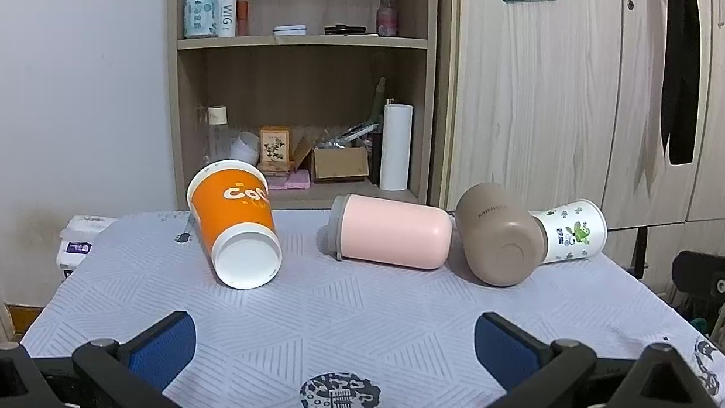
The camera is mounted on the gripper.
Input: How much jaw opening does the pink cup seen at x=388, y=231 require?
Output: 0.059 m.
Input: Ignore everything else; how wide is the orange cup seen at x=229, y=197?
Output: 0.068 m.
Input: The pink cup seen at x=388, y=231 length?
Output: 0.115 m.
